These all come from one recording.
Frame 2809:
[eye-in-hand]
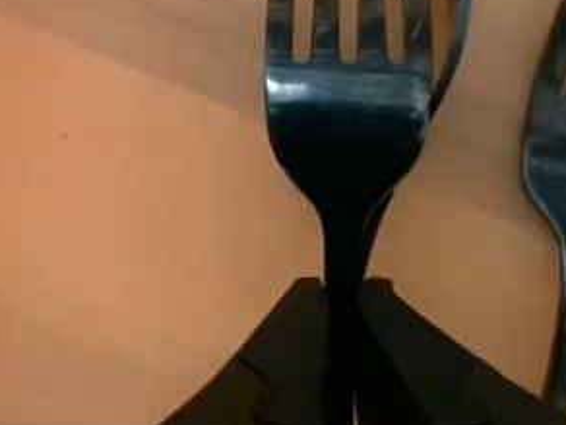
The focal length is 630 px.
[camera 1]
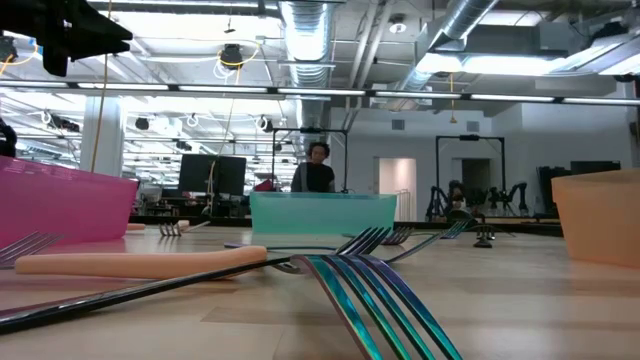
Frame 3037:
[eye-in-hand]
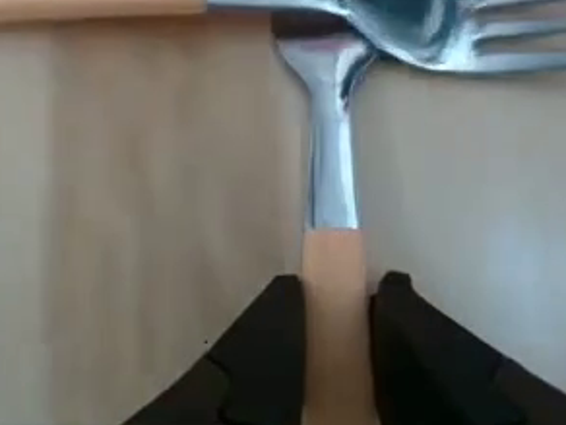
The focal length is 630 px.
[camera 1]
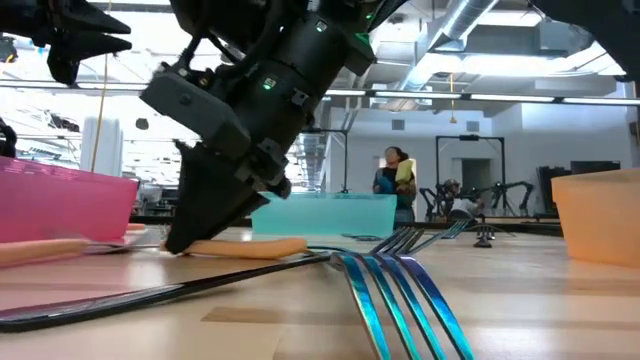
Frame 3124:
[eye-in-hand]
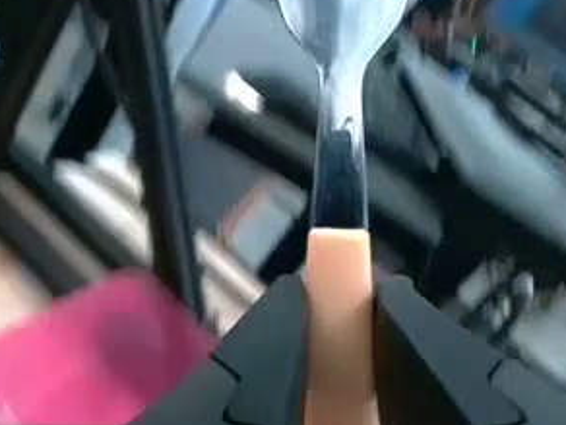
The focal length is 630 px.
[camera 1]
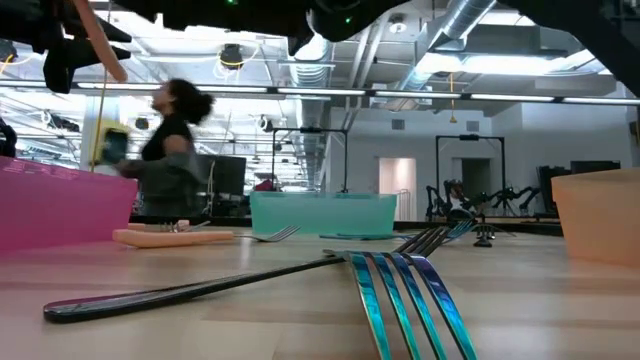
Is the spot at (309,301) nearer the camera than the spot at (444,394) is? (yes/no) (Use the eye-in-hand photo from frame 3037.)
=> no
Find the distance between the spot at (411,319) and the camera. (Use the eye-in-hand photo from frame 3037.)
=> 8.7 centimeters.
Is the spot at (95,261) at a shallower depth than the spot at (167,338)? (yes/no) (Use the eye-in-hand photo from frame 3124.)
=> no
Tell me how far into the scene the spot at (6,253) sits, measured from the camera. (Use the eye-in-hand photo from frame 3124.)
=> The camera is 42.1 centimeters from the spot at (6,253).
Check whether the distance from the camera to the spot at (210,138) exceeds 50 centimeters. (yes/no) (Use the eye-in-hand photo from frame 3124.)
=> yes
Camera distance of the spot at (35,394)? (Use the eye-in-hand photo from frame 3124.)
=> 33.5 centimeters or so.
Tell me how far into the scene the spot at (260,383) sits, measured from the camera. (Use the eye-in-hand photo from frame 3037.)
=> I'd estimate 6.9 centimeters.
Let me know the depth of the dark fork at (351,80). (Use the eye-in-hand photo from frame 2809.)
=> Roughly 9.7 centimeters from the viewpoint.
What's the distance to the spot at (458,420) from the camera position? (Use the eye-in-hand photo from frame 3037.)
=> Close to 6.5 centimeters.
